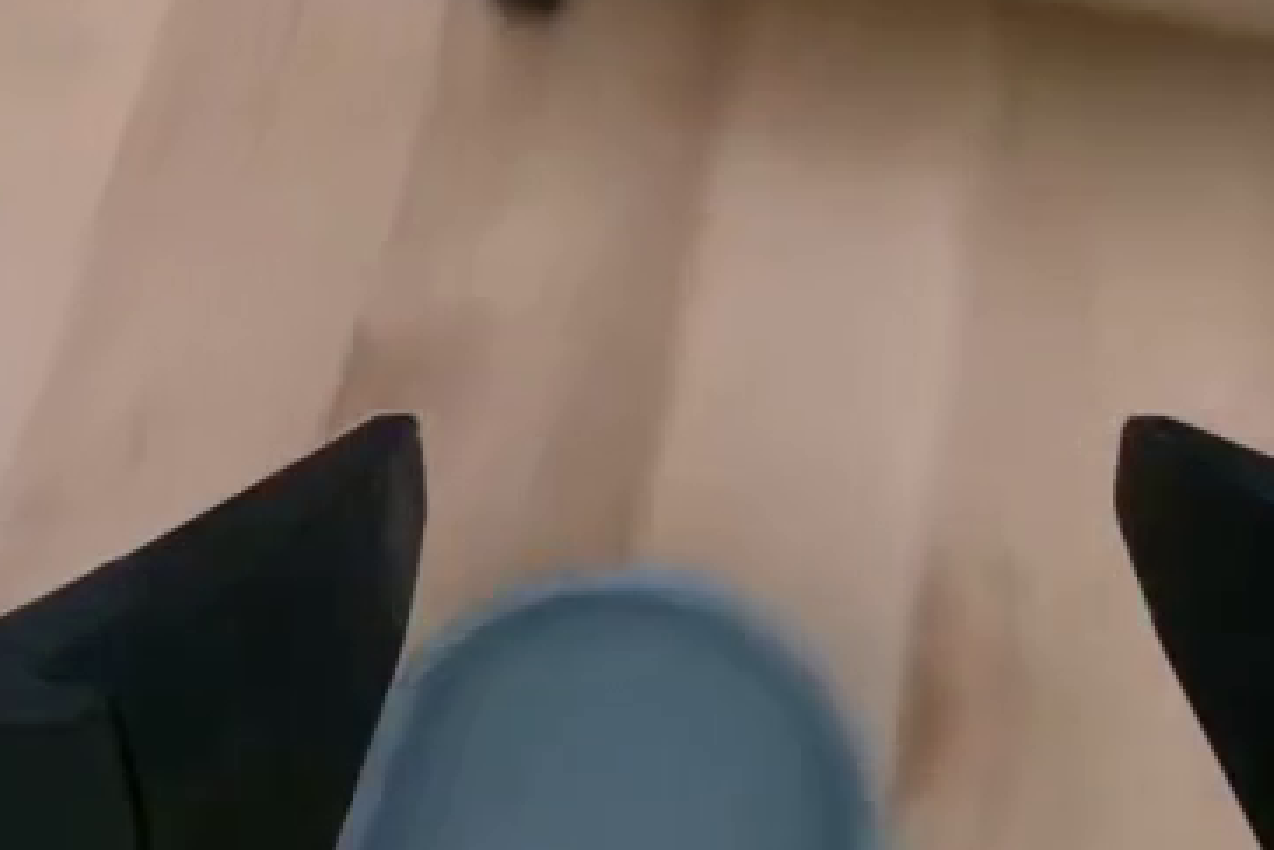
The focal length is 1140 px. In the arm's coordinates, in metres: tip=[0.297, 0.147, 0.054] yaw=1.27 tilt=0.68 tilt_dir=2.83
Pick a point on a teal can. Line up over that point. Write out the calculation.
Teal can: pixel (603, 729)
Where the gripper would land: (752, 517)
Error right in the image ≈ -0.020 m
Error up in the image ≈ -0.028 m
Image right, in the arm's axes = (cos(yaw), sin(yaw)) = (cos(1.27), sin(1.27)) = (0.296, 0.955)
Image up, in the arm's axes = (-sin(yaw), cos(yaw)) = (-0.955, 0.296)
Move = error right × image right + error up × image up = -0.020 × (0.296, 0.955) + (-0.028) × (-0.955, 0.296) = (0.021, -0.027) m
New position = tip + move = (0.297, 0.147) + (0.021, -0.027) = (0.318, 0.120) m
Length of the move = √(0.021² + (-0.027)²) = 0.034 m
Already lined up (within 0.02 m)? 0.034 ≥ 0.02, so no
